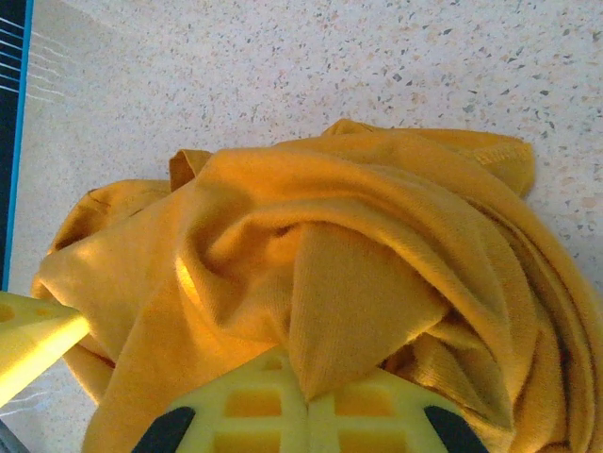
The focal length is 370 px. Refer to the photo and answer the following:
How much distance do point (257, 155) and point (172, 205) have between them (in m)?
0.082

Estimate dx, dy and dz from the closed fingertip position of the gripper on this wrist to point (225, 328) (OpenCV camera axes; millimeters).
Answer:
(-23, -7, 10)

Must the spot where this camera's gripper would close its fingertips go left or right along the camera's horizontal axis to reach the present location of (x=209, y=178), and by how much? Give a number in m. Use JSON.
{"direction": "left", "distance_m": 0.033}

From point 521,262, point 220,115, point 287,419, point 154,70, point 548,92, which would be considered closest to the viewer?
point 287,419

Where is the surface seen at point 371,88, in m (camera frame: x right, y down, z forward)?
(0.035, -0.073, 0.188)

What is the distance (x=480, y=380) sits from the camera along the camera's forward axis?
92 mm

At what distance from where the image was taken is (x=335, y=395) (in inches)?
2.73

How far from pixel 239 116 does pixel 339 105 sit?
80 millimetres

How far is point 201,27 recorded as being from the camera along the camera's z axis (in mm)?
285

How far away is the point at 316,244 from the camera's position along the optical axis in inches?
3.55

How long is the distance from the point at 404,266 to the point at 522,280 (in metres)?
0.042

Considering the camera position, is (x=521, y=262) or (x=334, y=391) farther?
(x=521, y=262)

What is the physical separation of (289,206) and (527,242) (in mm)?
77

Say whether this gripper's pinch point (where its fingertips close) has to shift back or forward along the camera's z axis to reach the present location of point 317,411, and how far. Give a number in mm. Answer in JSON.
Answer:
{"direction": "back", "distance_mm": 30}

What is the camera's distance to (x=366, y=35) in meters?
0.192

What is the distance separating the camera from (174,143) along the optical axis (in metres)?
0.296

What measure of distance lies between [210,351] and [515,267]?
98 millimetres

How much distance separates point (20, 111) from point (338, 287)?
73.8 cm

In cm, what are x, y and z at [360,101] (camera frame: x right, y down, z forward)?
(3.0, -6.7, 19.2)

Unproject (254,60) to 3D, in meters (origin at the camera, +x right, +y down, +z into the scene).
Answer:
(-0.032, -0.113, 0.245)

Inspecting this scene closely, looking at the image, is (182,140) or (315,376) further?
(182,140)

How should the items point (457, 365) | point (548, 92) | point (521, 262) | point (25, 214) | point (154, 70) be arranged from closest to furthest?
point (457, 365)
point (521, 262)
point (548, 92)
point (154, 70)
point (25, 214)

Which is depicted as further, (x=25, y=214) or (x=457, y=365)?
(x=25, y=214)

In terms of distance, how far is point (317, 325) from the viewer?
0.079 m

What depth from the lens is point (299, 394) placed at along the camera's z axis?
0.068 m

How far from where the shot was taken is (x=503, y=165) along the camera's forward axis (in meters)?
0.133

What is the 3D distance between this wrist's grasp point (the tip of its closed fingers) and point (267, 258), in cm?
3.2
